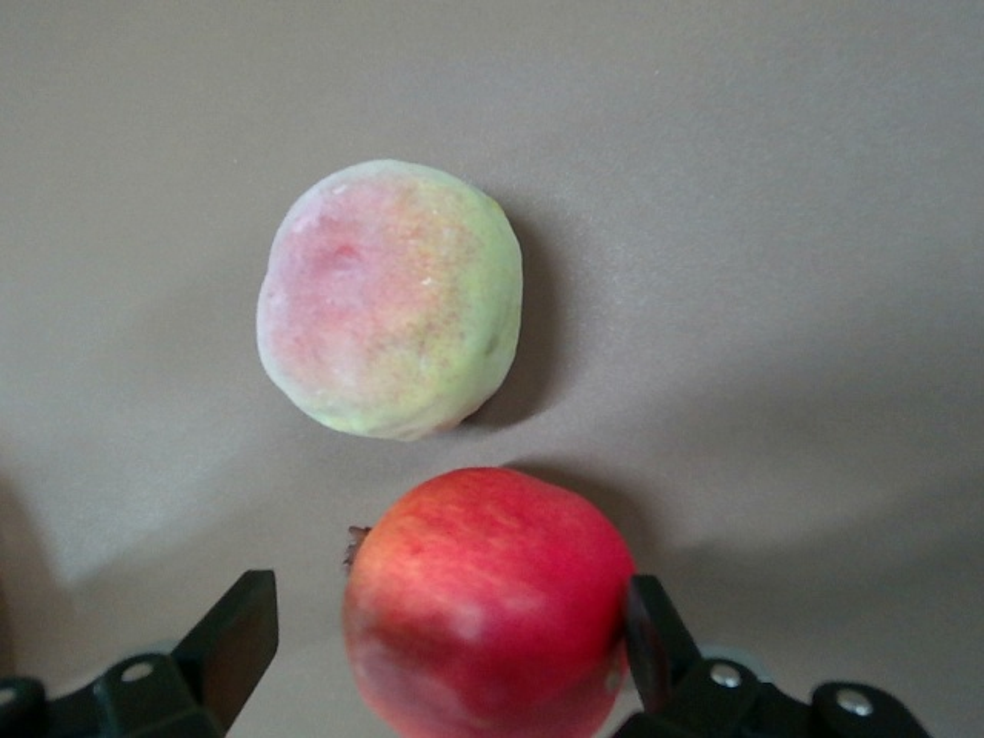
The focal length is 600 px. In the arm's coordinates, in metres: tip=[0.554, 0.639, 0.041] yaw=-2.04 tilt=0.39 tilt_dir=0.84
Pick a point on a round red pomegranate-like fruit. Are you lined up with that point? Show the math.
Round red pomegranate-like fruit: at (489, 577)
Going straight down, the gripper lands at: (456, 587)
Offset right in the image ~ 0.020 m
Offset up in the image ~ 0.015 m
Image right, in the arm's axes = (cos(yaw), sin(yaw)) = (cos(-2.04), sin(-2.04)) = (-0.452, -0.892)
Image up, in the arm's axes = (-sin(yaw), cos(yaw)) = (0.892, -0.452)
Move = offset right * image right + offset up * image up = 0.020 * (-0.452, -0.892) + 0.015 * (0.892, -0.452) = (0.004, -0.025) m
Goal = tip + move = (0.554, 0.639) + (0.004, -0.025) = (0.558, 0.614) m
Distance to move = sqrt(0.004**2 + (-0.025)**2) = 0.025 m
Lined up (within 0.02 m)? 0.025 >= 0.02, so no
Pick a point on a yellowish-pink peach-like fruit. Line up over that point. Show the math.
Yellowish-pink peach-like fruit: at (388, 311)
Going straight down, the gripper lands at: (456, 587)
Offset right in the image ~ -0.004 m
Offset up in the image ~ 0.075 m
Image right, in the arm's axes = (cos(yaw), sin(yaw)) = (cos(-2.04), sin(-2.04)) = (-0.452, -0.892)
Image up, in the arm's axes = (-sin(yaw), cos(yaw)) = (0.892, -0.452)
Move = offset right * image right + offset up * image up = -0.004 * (-0.452, -0.892) + 0.075 * (0.892, -0.452) = (0.069, -0.030) m
Goal = tip + move = (0.554, 0.639) + (0.069, -0.030) = (0.623, 0.609) m
Distance to move = sqrt(0.069**2 + (-0.030)**2) = 0.075 m
Lined up before moving (within 0.02 m)? 0.075 >= 0.02, so no
